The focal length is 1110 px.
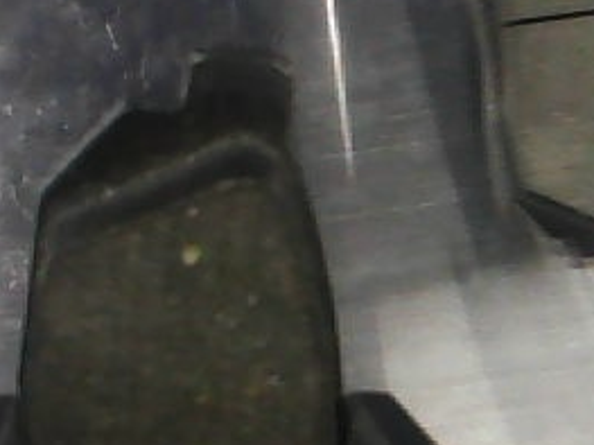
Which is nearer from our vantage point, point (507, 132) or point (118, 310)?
point (118, 310)

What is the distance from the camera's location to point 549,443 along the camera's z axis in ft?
0.926

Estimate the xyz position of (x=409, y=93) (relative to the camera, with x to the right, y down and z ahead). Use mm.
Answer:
(29, -33, 292)

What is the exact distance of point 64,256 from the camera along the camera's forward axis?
0.385ft

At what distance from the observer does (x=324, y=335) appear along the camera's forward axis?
118 millimetres

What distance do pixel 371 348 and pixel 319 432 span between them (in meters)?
0.165

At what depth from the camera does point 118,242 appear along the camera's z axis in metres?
0.117

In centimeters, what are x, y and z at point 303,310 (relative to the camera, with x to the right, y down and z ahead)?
(0.1, 0.9, 11.8)

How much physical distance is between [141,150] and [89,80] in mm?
168

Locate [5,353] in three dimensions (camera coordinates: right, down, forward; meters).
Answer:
(-0.072, 0.033, 0.271)

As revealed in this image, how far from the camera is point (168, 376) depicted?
0.383ft

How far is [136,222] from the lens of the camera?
0.385ft

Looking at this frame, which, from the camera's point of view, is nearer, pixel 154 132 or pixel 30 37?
pixel 154 132

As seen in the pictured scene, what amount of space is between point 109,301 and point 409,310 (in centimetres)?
17.4

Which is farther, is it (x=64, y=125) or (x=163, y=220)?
(x=64, y=125)

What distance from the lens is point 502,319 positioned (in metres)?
0.286

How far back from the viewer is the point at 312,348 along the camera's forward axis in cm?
11.8

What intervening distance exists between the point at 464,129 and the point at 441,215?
2.3 cm

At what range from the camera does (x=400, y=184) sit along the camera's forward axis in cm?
28.8

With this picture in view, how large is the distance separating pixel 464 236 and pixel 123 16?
0.104 metres
